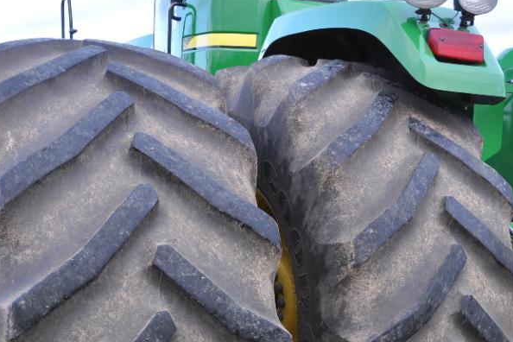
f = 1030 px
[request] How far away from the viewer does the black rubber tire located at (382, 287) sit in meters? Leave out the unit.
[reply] 3.70
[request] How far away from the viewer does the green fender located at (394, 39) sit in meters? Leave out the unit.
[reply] 4.04
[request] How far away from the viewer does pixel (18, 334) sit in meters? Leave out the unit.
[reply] 3.16
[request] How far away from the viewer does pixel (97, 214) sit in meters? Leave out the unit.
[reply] 3.29
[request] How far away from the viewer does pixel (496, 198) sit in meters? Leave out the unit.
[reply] 3.97
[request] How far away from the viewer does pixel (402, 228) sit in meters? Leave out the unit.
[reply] 3.70
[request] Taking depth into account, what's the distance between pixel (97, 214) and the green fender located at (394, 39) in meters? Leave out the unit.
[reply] 1.46
